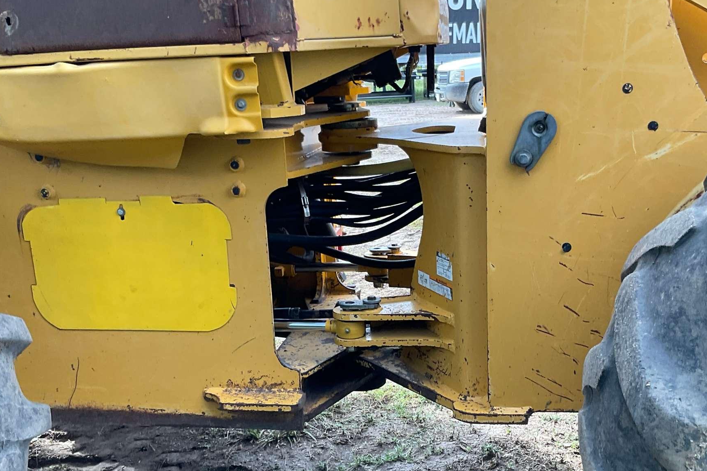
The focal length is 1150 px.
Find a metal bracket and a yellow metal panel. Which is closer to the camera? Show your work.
Metal bracket: pixel (533, 139), depth: about 292.3 cm
Yellow metal panel: pixel (131, 264), depth: about 322.1 cm
Comparison: 292.3 < 322.1
Closer to the camera: metal bracket
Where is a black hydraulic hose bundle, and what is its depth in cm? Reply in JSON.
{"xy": [341, 210], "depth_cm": 379.3}
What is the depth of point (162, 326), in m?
3.267
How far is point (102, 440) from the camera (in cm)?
442.5
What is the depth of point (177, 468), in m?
4.197
